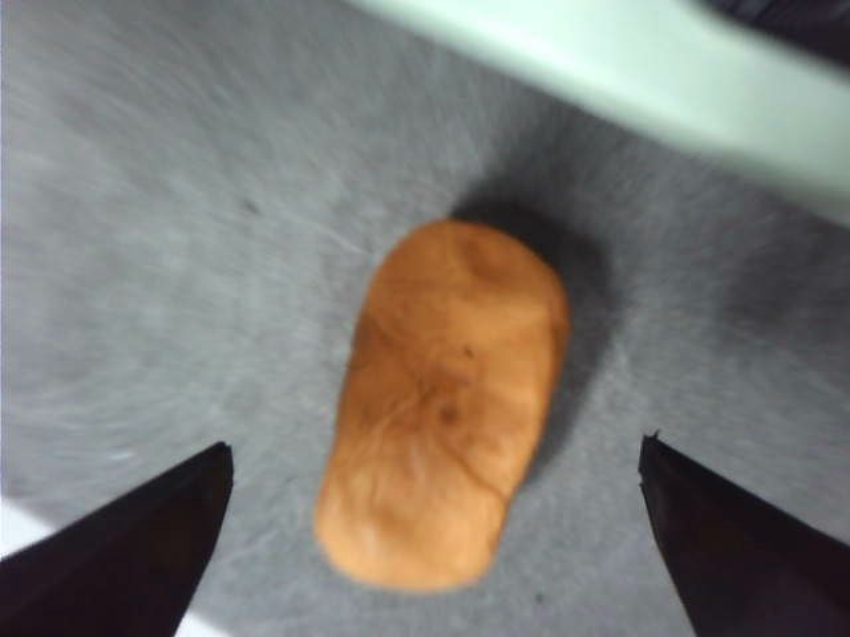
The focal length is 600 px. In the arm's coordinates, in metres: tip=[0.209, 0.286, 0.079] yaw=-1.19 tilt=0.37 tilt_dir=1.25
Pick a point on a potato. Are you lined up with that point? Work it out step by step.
Potato: at (442, 402)
Where the gripper would land: (448, 450)
Offset right in the image ≈ -0.001 m
Offset up in the image ≈ 0.010 m
Image right, in the arm's axes = (cos(yaw), sin(yaw)) = (cos(-1.19), sin(-1.19)) = (0.372, -0.928)
Image up, in the arm's axes = (-sin(yaw), cos(yaw)) = (0.928, 0.372)
Move = offset right × image right + offset up × image up = -0.001 × (0.372, -0.928) + 0.010 × (0.928, 0.372) = (0.009, 0.005) m
New position = tip + move = (0.209, 0.286) + (0.009, 0.005) = (0.218, 0.291) m
Distance to move = √(0.009² + 0.005²) = 0.010 m
Lined up (within 0.02 m)? 0.010 < 0.02, so yes
